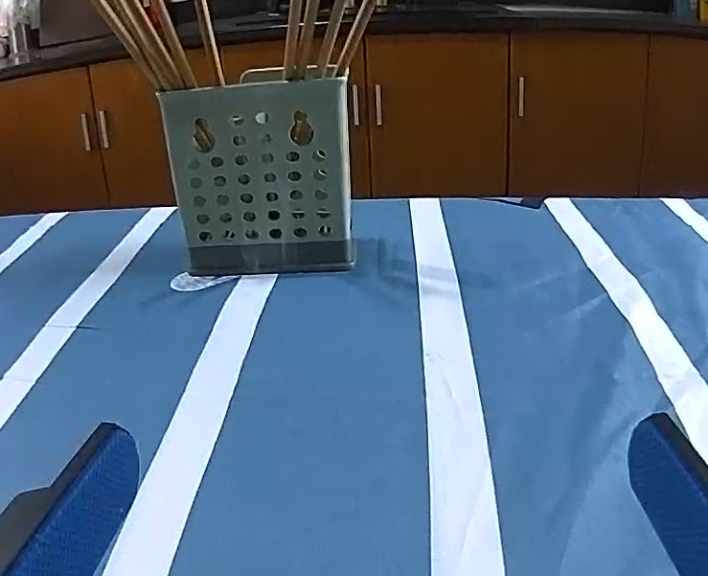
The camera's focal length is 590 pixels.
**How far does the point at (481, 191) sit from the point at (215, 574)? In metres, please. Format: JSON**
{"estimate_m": 1.49}

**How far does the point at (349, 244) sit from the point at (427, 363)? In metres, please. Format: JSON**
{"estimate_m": 0.14}

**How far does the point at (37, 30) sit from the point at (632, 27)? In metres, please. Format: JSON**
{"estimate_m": 2.02}

